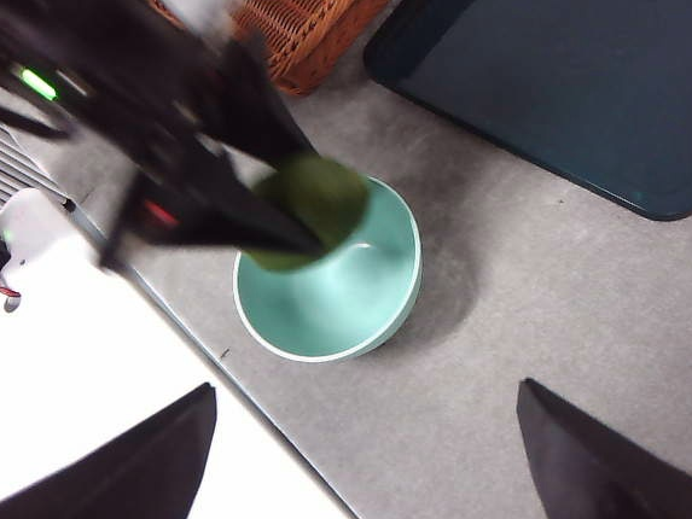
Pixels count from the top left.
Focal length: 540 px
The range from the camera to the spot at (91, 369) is 43 centimeters.
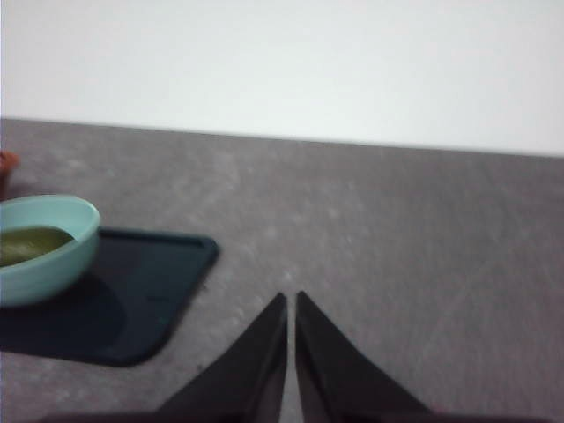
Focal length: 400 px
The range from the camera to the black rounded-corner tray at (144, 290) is 34 centimeters.
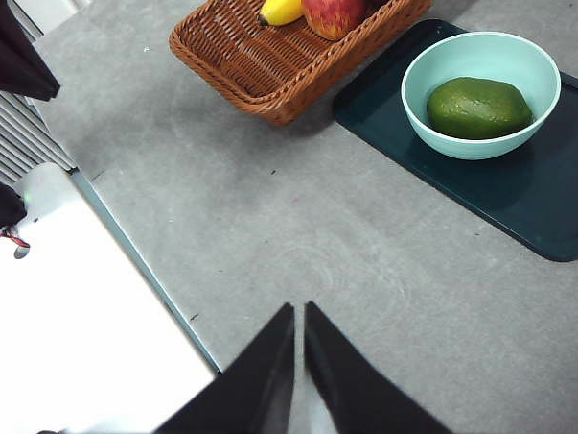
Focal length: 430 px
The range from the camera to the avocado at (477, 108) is 34 centimeters.
